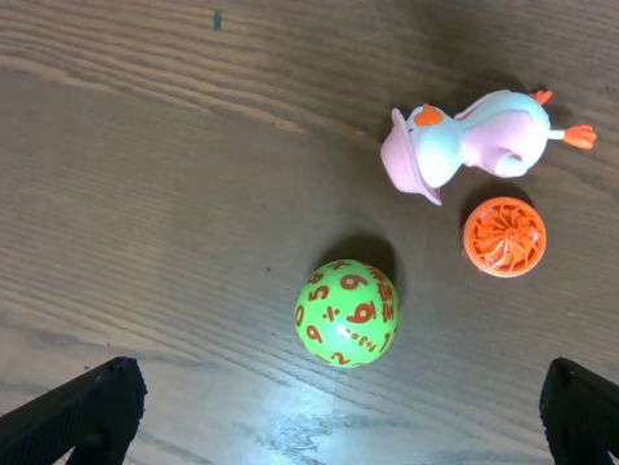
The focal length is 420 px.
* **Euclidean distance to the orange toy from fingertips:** 0.209 m
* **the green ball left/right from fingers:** right by 0.008 m
